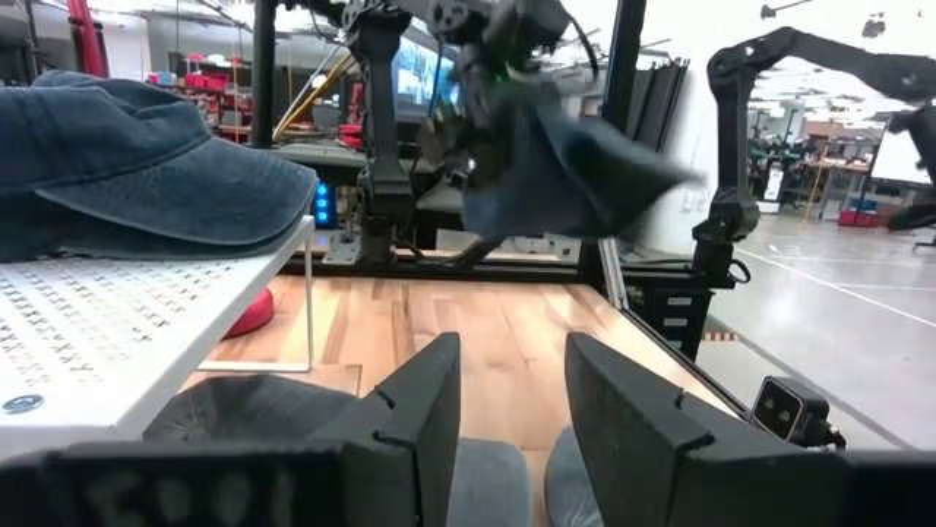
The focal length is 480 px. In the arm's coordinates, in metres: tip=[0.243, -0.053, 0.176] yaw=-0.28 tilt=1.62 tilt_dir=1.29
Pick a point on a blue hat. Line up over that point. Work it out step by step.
Blue hat: pixel (111, 152)
Where the gripper would land: (499, 484)
Gap right in the image ~ -0.194 m
Gap up in the image ~ 0.141 m
Image right, in the arm's axes = (cos(yaw), sin(yaw)) = (cos(-0.28), sin(-0.28)) = (0.961, -0.276)
Image up, in the arm's axes = (-sin(yaw), cos(yaw)) = (0.276, 0.961)
Move = gap right * image right + gap up * image up = -0.194 * (0.961, -0.276) + 0.141 * (0.276, 0.961) = (-0.148, 0.189) m
Target = tip + move = (0.243, -0.053) + (-0.148, 0.189) = (0.095, 0.136) m
Distance to move = sqrt((-0.148)**2 + 0.189**2) = 0.240 m
Lined up before the move (within 0.02 m)? 0.240 >= 0.02, so no
